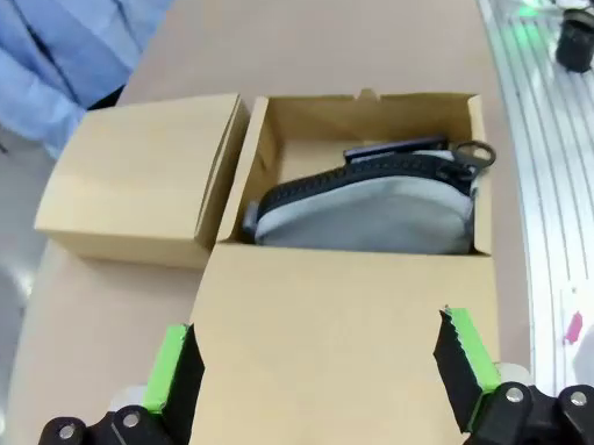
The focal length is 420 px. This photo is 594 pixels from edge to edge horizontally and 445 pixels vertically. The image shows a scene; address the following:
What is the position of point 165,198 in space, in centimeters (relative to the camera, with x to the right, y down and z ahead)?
(-13.5, -2.5, 42.0)

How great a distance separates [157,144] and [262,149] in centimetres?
12.3

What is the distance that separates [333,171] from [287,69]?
29.8 cm

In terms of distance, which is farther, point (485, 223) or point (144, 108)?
point (144, 108)

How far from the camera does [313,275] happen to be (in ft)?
1.118

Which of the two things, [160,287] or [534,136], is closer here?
[160,287]

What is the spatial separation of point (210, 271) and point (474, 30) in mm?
518

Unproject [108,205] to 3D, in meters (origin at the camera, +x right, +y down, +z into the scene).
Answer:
(-0.207, -0.019, 0.434)

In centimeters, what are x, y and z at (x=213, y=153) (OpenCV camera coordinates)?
(-8.7, -7.1, 43.0)

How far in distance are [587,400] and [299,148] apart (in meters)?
0.467

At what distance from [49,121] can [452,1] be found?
73.5 centimetres

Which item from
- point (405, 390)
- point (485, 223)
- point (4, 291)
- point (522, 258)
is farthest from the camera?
point (4, 291)

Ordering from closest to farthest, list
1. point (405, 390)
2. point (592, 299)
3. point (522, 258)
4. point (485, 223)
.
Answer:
point (405, 390), point (485, 223), point (522, 258), point (592, 299)

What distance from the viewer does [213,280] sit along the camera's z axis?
1.182 feet

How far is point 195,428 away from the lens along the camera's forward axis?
0.288m

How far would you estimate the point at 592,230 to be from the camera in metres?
0.516

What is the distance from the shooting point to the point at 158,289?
1.541 feet

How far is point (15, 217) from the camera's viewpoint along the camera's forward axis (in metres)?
1.725

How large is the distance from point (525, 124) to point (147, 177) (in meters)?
0.592

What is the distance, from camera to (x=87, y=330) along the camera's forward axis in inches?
18.30

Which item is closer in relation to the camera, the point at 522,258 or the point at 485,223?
the point at 485,223

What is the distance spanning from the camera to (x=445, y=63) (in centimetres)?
53.8

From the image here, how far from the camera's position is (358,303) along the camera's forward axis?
0.318 meters
